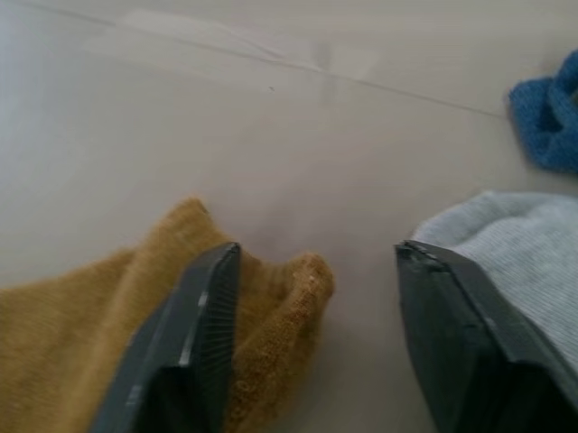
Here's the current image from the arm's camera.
does pixel (247, 388) sit closer to the lens than pixel (295, 208) does
True or false?

true

the depth at pixel (496, 299)?

0.065 meters

How far back from the lens is pixel (150, 292)?

0.098 meters

